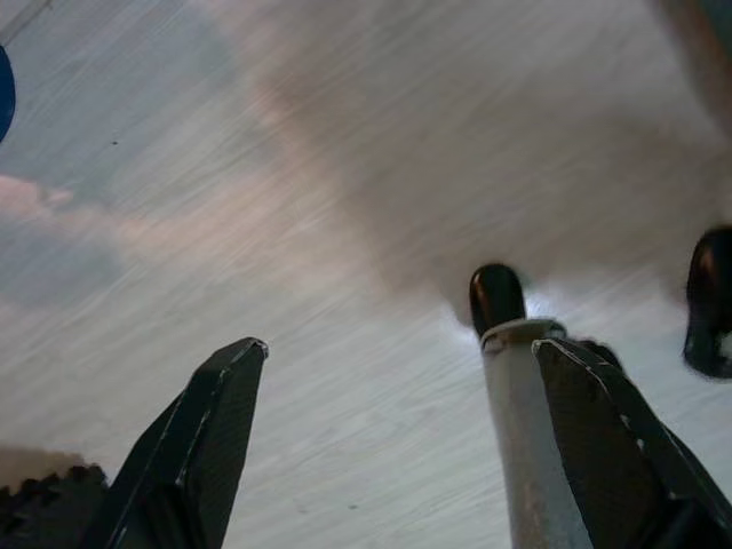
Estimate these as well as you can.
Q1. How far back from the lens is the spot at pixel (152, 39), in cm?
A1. 63.8 cm.

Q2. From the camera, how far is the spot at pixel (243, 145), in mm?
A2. 637 mm.

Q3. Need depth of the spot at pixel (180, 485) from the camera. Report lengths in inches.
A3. 2.5 in.

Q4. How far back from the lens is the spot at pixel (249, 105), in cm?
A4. 63.5 cm.

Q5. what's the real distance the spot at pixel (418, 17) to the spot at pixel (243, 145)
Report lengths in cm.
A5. 28.2 cm.

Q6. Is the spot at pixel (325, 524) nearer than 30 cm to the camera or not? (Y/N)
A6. N.

